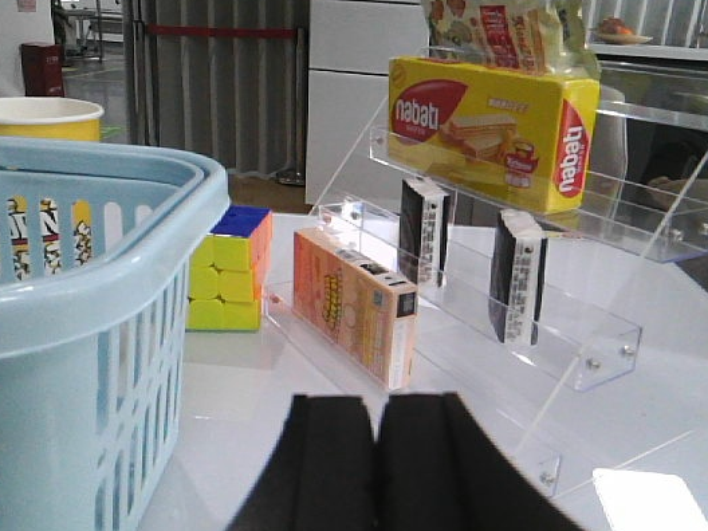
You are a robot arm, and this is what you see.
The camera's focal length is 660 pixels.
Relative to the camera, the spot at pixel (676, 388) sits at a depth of 21.3 inches.
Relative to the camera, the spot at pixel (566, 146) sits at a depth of 17.5 inches.
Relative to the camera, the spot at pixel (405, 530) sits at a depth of 3.2 inches.
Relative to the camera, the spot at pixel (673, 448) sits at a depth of 18.2 inches.
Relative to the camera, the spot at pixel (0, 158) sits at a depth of 15.5 inches.
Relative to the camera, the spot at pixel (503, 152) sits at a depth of 18.9 inches.
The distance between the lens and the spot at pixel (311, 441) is 3.9 inches.
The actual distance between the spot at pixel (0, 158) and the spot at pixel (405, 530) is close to 15.4 inches.
